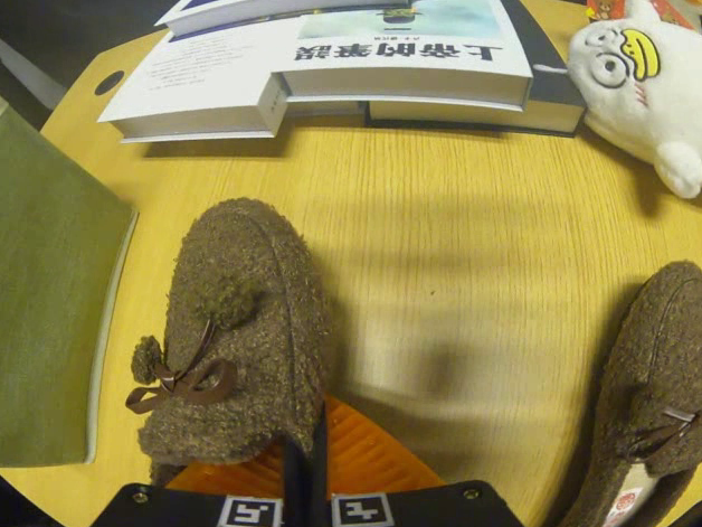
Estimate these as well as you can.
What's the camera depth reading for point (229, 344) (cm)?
12.0 centimeters
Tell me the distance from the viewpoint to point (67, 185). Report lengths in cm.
19.9 centimeters
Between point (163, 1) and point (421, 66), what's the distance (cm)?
55.7 centimeters
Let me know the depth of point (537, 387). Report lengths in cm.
18.2 centimeters
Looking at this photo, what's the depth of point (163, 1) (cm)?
40.5 centimeters
